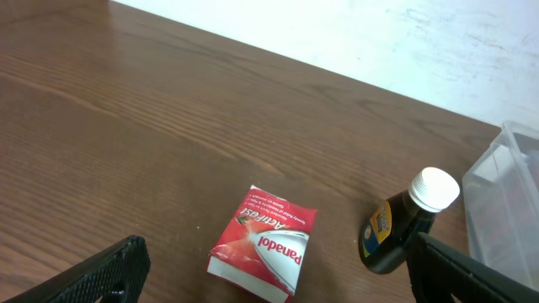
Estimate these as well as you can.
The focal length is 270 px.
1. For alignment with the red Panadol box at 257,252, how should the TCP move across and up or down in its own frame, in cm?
1.1 cm left, 9.6 cm down
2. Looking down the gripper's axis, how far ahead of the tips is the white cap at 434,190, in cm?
approx. 9.9 cm
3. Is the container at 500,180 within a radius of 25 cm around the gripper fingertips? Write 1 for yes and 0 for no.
0
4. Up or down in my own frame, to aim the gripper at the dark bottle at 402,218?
down
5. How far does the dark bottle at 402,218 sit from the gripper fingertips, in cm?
approx. 16.9 cm
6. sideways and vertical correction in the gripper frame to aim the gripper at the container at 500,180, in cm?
25.4 cm right, 8.8 cm down
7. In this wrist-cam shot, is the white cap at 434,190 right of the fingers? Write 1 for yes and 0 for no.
1
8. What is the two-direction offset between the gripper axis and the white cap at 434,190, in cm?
12.2 cm right, 4.3 cm down
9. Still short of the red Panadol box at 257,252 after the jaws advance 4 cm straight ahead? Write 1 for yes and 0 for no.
1
